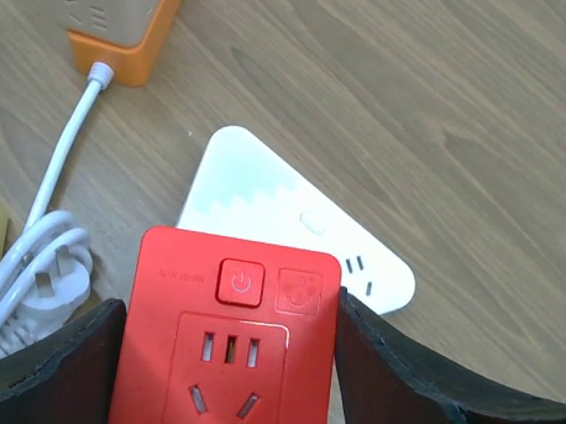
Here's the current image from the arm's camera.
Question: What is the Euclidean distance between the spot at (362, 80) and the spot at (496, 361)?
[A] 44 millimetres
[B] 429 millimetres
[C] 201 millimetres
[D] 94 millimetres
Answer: [C] 201 millimetres

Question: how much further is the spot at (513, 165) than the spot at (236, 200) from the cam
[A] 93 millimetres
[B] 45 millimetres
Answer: [A] 93 millimetres

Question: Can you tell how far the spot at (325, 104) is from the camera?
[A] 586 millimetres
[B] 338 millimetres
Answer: [B] 338 millimetres

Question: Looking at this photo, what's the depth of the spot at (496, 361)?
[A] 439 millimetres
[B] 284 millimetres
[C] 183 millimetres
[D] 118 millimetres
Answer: [B] 284 millimetres

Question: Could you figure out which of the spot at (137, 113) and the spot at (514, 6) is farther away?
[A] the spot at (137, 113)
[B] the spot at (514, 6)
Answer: [B] the spot at (514, 6)

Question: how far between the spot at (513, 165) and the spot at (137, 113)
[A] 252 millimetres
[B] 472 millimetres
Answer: [A] 252 millimetres

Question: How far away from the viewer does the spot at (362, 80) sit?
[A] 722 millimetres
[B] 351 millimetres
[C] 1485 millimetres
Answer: [B] 351 millimetres

